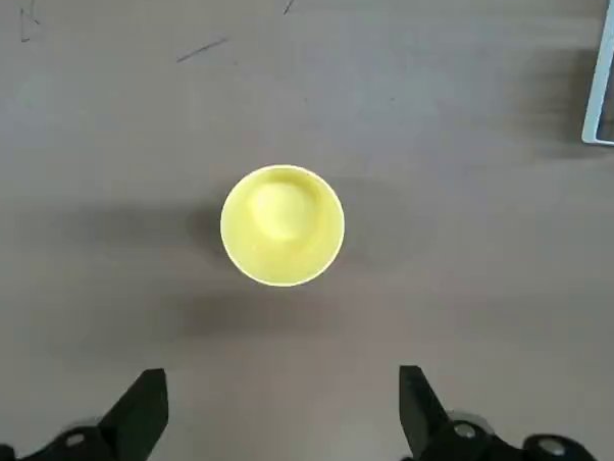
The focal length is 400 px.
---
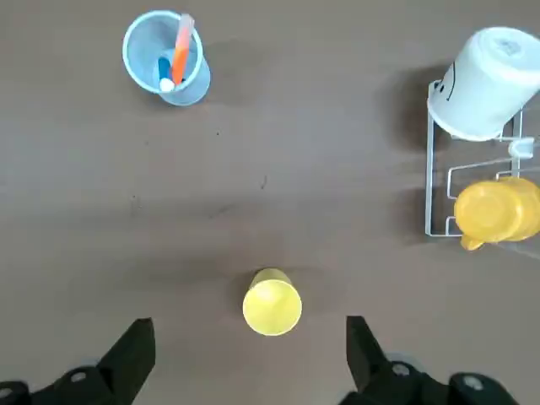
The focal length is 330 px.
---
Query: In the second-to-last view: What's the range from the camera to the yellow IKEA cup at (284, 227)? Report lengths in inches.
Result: The yellow IKEA cup at (284, 227) is at a depth of 12.5 inches.
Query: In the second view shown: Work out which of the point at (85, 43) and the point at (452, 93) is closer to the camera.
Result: Looking at the point at (85, 43) and the point at (452, 93), what sits nearer the lens is the point at (452, 93).
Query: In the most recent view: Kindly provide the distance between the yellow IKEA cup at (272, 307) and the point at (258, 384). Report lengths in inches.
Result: The estimated distance from the point at (258, 384) to the yellow IKEA cup at (272, 307) is 6.3 inches.
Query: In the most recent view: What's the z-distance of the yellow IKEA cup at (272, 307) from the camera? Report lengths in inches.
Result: The yellow IKEA cup at (272, 307) sits 17.9 inches from the camera.
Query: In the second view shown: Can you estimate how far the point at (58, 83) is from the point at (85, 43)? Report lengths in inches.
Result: The real-world distance between the point at (85, 43) and the point at (58, 83) is approximately 2.7 inches.
